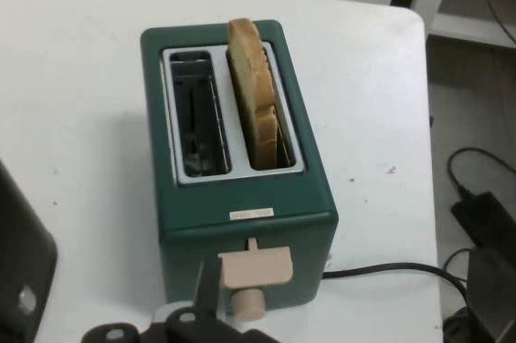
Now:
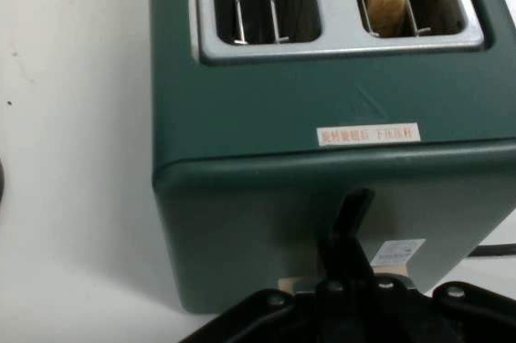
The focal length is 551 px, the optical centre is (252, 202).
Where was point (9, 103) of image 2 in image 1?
[55, 203]
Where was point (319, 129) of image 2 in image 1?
[230, 213]
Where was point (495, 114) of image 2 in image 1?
[307, 202]
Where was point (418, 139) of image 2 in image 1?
[273, 214]
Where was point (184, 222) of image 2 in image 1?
[173, 258]
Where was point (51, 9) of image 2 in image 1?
[77, 142]
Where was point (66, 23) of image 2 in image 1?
[87, 150]
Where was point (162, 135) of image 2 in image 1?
[162, 219]
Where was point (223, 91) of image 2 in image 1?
[188, 198]
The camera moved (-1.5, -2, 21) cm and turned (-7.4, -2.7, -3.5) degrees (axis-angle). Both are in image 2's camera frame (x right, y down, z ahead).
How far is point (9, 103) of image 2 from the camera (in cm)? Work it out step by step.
Match in image 1: (55, 203)
Lens distortion: small
With the camera's turn undone = (55, 203) rotated by (7.4, 2.7, 3.5) degrees = (85, 121)
Disparity in x = 85 − 9 = 76 px
Pixels from centre = 85 − 252 = -167 px
Depth = (focal length × move right − pixels from centre × move ahead) ÷ disparity = (551 × (-1.5) − (-167) × 21) ÷ 76 = (-826.5 − (-3507)) ÷ 76 = 2680.5 ÷ 76 = 35.3 cm
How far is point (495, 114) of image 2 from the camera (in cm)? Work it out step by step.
Match in image 1: (307, 202)
Lens distortion: small
With the camera's turn undone = (307, 202) rotated by (7.4, 2.7, 3.5) degrees = (336, 134)
Disparity in x = 336 − 495 = -159 px
Pixels from centre = 336 − 252 = 84 px
Depth = (focal length × move right − pixels from centre × move ahead) ÷ disparity = (551 × (-1.5) − 84 × 21) ÷ (-159) = (-826.5 − 1764) ÷ (-159) = -2590.5 ÷ (-159) = 16.3 cm
